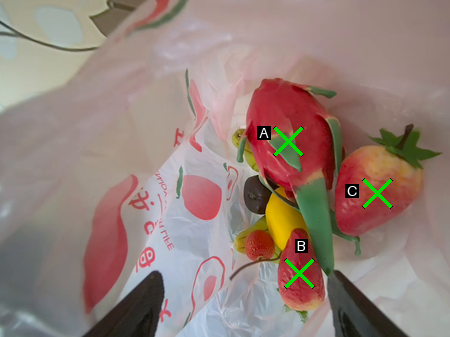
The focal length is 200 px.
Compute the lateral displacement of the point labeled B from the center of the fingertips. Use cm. 5.2 centimetres right.
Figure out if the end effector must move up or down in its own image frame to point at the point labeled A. Up.
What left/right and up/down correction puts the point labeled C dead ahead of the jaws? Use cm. 9.8 centimetres right and 1.0 centimetres up.
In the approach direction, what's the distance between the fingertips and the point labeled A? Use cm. 10.4 centimetres.
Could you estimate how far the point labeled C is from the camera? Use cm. 14.1 centimetres.
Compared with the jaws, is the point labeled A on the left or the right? Right.
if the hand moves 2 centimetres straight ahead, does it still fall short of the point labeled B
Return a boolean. True
